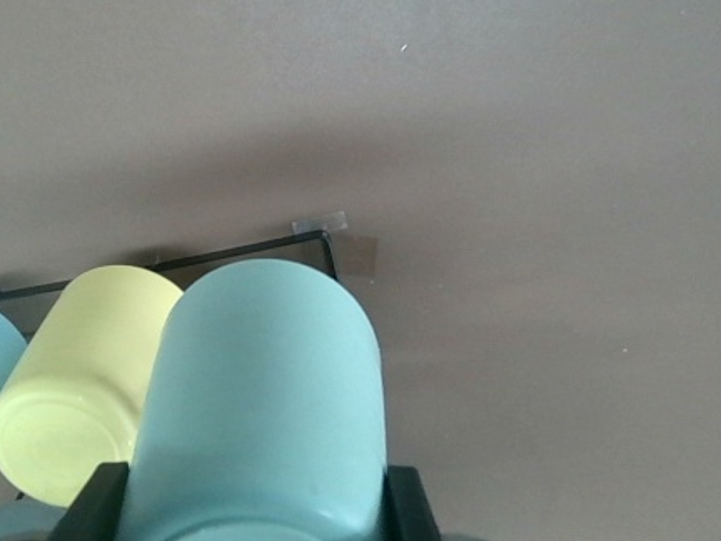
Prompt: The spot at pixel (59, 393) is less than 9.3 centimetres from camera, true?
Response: no

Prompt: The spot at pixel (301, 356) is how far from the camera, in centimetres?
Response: Somewhere near 15.8 centimetres.

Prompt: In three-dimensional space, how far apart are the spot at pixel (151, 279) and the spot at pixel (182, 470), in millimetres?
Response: Around 165 millimetres.

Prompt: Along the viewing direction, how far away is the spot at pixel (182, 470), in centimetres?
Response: It's roughly 12.7 centimetres from the lens.

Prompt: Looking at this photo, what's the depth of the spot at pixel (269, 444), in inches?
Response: Maybe 5.1 inches.

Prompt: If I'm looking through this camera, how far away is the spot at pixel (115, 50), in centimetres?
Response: Around 32.8 centimetres.

